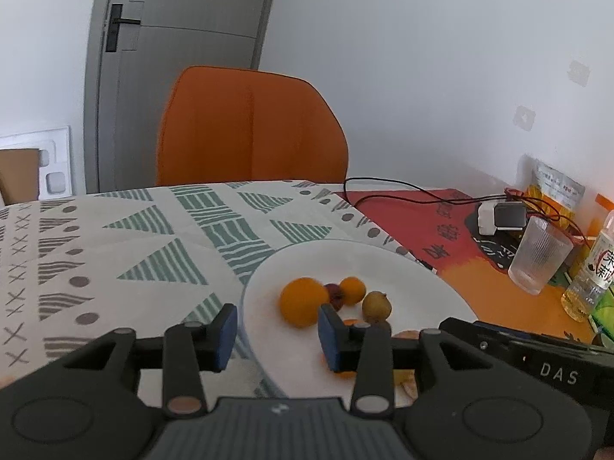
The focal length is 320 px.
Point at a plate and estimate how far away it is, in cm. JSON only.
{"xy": [287, 354], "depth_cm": 20.4}
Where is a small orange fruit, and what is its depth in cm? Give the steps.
Pixel: (302, 296)
Edge pixels: (288, 322), (315, 280)
Apparent size = √((315 - 288)² + (322 - 280)²) = 50 px
Physical size ≈ 3.7 cm
Depth = focal length · physical size / apparent size = 320 · 3.7 / 50 = 23.7 cm
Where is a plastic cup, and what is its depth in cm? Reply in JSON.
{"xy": [544, 247], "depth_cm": 34.7}
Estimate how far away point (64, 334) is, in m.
0.186
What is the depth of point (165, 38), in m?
1.222
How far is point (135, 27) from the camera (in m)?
1.119
